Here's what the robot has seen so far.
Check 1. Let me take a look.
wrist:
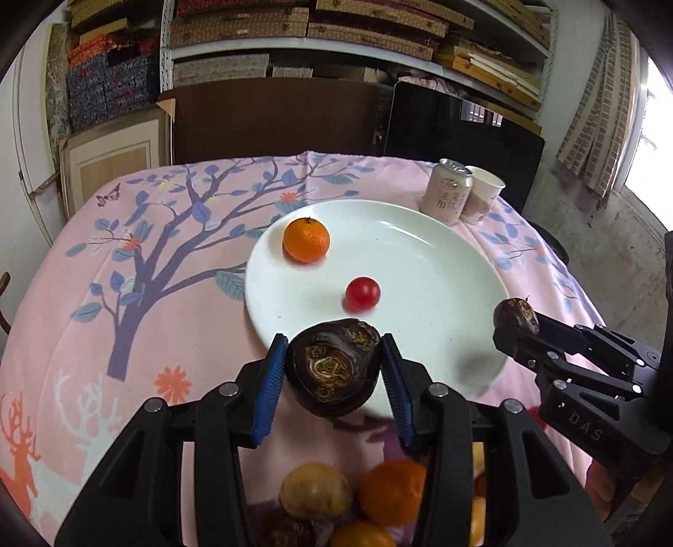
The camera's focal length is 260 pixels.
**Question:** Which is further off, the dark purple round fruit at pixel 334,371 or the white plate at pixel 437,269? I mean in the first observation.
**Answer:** the white plate

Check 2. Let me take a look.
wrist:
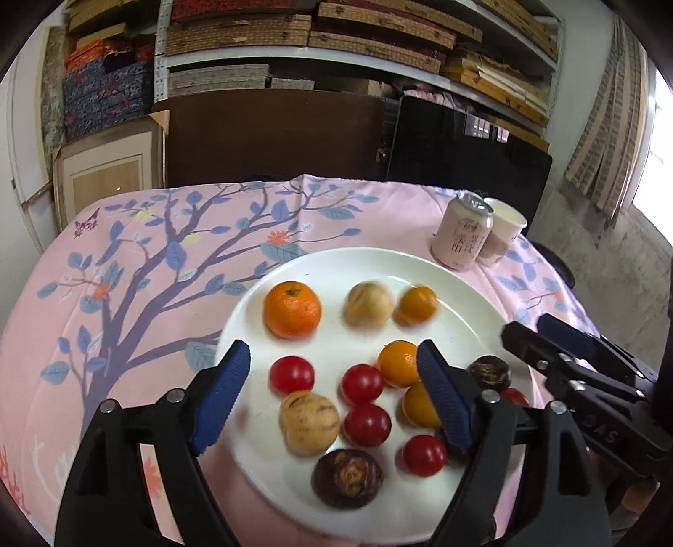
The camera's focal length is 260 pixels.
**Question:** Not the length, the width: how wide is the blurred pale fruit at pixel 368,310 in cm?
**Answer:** 4.2 centimeters

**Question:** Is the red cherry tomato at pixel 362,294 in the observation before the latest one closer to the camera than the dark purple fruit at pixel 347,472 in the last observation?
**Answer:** no

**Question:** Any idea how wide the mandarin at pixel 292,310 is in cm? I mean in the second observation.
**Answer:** 4.5 centimeters

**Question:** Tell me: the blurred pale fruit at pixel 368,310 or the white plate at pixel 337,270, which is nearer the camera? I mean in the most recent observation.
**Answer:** the blurred pale fruit

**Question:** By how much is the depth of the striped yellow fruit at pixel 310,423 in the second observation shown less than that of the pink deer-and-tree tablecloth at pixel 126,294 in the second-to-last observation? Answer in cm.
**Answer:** 7.9 centimeters

